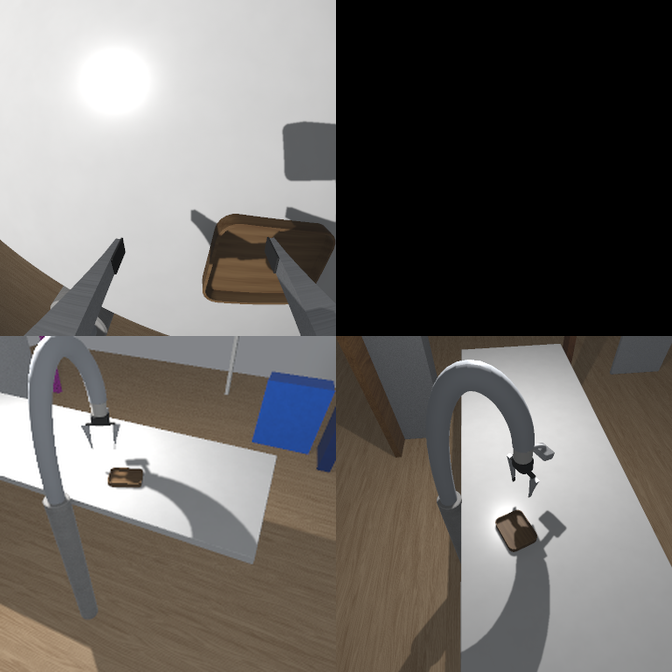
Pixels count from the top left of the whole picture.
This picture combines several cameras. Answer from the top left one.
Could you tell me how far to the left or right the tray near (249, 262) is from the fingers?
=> right: 5.9 cm
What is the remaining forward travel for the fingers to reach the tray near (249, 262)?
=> approx. 8.5 cm
